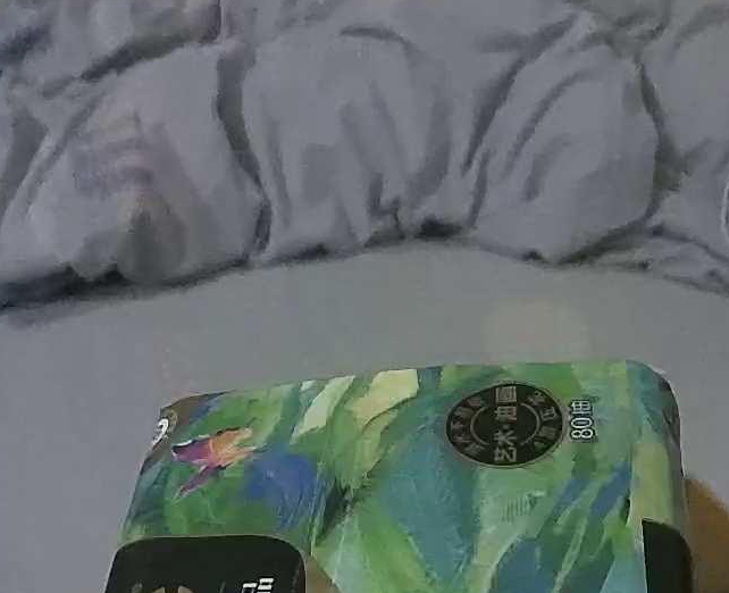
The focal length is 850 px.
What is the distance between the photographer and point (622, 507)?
117 mm

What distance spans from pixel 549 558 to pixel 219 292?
721 mm

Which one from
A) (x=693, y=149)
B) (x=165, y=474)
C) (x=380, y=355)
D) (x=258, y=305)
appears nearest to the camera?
(x=165, y=474)

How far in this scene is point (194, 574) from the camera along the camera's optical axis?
0.126 meters

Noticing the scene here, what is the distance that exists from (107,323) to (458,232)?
40.4 cm

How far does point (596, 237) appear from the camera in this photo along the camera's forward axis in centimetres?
90.1

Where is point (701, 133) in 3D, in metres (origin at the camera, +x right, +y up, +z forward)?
(0.433, 0.233, 1.047)

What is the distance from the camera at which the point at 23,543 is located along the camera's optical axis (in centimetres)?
46.5

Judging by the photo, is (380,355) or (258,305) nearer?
(380,355)

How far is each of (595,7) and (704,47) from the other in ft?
0.557

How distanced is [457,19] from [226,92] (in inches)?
12.13

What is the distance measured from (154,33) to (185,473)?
3.655 ft

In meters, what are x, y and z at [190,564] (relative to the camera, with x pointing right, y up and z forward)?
(-0.028, -0.042, 0.128)

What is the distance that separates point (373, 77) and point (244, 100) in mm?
146

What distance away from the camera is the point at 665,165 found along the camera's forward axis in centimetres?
100.3

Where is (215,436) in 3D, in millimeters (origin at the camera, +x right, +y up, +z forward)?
(-27, -25, 150)

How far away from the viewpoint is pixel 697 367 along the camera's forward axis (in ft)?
2.314

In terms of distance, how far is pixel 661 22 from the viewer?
1147 mm

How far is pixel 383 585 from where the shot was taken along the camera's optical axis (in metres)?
0.116

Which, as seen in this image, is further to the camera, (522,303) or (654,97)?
(654,97)

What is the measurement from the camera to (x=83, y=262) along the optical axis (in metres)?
0.760

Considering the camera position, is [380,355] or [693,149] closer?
[380,355]

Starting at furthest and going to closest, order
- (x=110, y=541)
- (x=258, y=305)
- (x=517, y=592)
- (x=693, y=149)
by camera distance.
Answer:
(x=693, y=149), (x=258, y=305), (x=110, y=541), (x=517, y=592)
